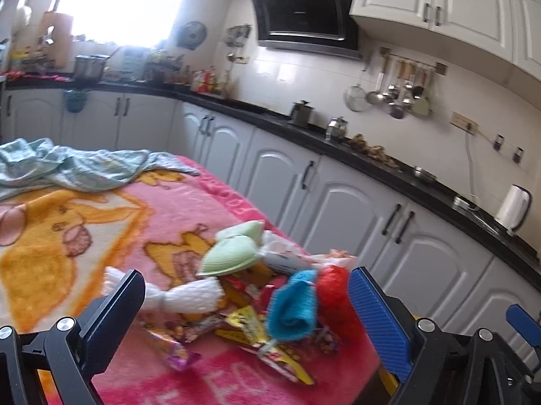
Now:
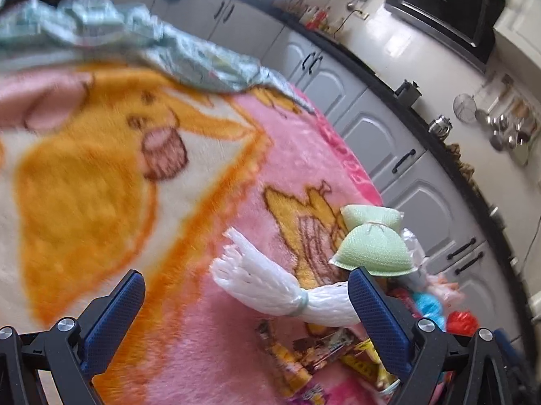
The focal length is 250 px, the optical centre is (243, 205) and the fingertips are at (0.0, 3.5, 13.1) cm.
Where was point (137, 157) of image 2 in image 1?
[61, 247]
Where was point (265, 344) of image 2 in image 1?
[142, 327]
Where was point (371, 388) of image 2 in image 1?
[251, 350]
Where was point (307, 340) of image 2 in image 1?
[174, 321]
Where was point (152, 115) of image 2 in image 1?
[67, 220]
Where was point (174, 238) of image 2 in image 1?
[87, 282]
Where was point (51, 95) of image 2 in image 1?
[4, 221]
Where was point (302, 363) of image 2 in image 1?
[174, 337]
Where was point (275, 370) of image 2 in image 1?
[154, 342]
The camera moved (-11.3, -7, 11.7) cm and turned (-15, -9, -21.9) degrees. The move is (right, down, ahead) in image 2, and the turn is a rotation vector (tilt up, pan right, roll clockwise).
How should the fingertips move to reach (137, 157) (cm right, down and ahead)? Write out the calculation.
In image 1: (61, 247)
Lens distortion: too large to triangulate
Estimated depth ≈ 20.6 cm
Right of the camera ≈ -9.4 cm
Down from the camera ≈ -4.3 cm
Offset = (right, down, depth) - fingertips = (-9.4, -4.3, 20.6) - (0.0, 3.5, 13.1) = (-9.4, -7.8, 7.5) cm
Between the fingers? no
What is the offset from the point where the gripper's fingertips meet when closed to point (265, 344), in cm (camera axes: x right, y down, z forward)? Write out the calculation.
In image 1: (142, 327)
Lens distortion: significant, but it mostly cancels in the depth
With the camera's turn undone = (142, 327) rotated by (15, 9, 21.9) degrees = (168, 218)
Shift in y = 218 - 344 = -126 px
Pixels from centre = 218 - 205 = 13 px
Depth = (focal length · move down - pixels from centre · move ahead) / shift = (250 · (-7) - 13 · 11.7) / (-126) = (-1750 - 152.1) / (-126) = -1902.1 / (-126) = 15.1 cm
Right of the camera ≈ 1.5 cm
Down from the camera ≈ 9.5 cm
Offset = (right, down, depth) - fingertips = (1.5, 9.5, 15.1) - (0.0, 3.5, 13.1) = (1.5, 6.0, 2.0) cm
Between the fingers? no
